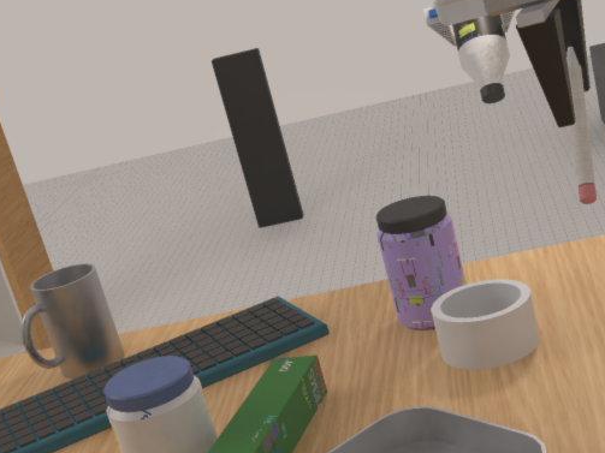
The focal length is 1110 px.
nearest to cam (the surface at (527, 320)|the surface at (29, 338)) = the surface at (527, 320)
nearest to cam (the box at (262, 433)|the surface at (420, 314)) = the box at (262, 433)
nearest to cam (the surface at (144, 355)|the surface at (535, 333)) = the surface at (535, 333)
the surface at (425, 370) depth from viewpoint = 1.022 meters
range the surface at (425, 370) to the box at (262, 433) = 0.195 meters
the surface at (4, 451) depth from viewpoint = 1.053 meters
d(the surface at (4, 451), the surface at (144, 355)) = 0.197 meters
